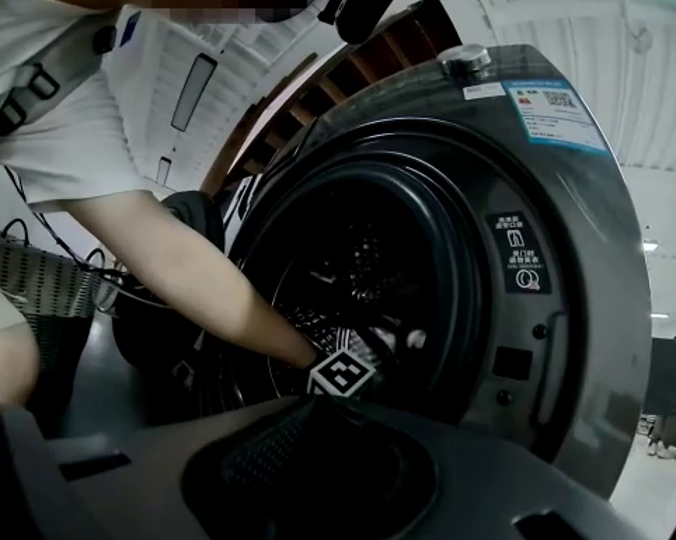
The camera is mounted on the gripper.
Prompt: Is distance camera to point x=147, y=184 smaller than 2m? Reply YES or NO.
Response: NO

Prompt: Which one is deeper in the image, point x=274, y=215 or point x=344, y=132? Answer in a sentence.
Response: Point x=274, y=215 is the more distant one.

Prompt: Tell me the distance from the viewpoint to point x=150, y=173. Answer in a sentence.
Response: The camera is 3.38m from point x=150, y=173.

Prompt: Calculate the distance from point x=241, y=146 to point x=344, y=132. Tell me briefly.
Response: About 1.96m apart.

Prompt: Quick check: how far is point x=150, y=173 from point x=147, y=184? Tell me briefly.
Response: Roughly 0.38m in a straight line.

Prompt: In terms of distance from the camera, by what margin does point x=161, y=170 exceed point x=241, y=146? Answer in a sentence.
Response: It's 1.05m deeper.

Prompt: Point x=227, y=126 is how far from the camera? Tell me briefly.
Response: Estimated at 2.32m.

